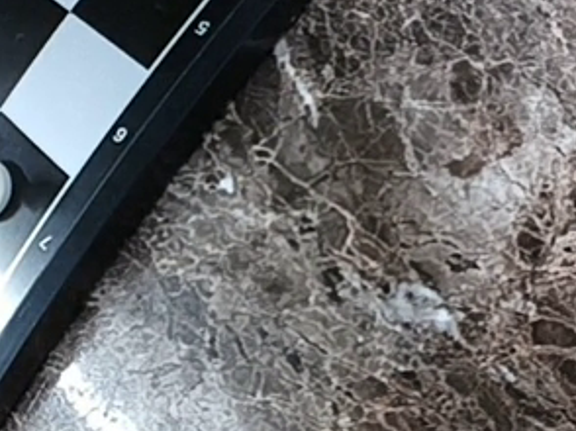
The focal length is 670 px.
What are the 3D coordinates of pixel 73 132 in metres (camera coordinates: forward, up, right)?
(0.159, 0.020, -0.053)

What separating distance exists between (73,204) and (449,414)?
0.10 m

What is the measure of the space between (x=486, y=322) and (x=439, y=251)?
0.02 m

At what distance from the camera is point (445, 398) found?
144mm

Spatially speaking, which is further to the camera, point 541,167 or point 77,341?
point 77,341

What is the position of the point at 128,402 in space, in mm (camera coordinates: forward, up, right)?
(163, -47, -41)

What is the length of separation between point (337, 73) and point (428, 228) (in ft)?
0.14

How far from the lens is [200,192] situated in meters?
0.17

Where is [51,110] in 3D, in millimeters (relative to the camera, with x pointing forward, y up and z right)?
(161, 26, -60)

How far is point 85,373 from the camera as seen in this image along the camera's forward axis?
167mm

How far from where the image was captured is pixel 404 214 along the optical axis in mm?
152

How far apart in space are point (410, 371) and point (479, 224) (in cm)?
3.7

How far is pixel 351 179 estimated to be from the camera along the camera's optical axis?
0.16 m

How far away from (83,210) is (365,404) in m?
0.08

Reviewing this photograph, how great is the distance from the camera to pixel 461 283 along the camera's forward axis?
0.481 ft

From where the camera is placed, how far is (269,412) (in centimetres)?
15.3

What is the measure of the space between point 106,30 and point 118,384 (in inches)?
3.51

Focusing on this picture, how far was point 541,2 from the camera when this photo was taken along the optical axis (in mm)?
150

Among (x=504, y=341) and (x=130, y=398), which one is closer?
(x=504, y=341)

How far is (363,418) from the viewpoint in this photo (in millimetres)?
148
